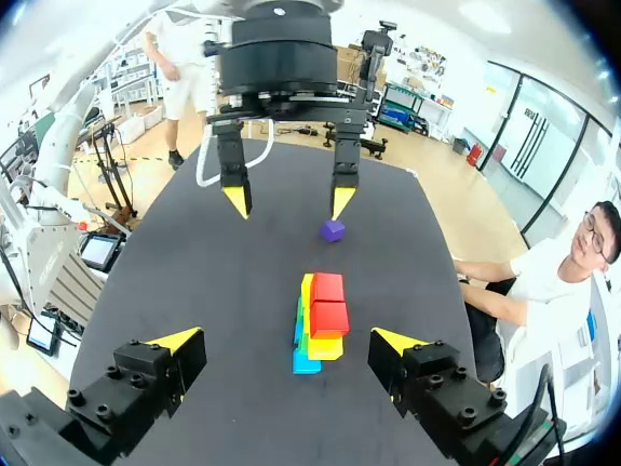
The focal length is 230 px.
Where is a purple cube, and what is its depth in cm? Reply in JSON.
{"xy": [333, 229], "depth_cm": 39.4}
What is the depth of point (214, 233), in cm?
39.4
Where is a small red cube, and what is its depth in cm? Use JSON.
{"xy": [327, 316], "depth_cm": 20.2}
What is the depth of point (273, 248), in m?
0.388
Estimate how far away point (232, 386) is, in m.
0.247
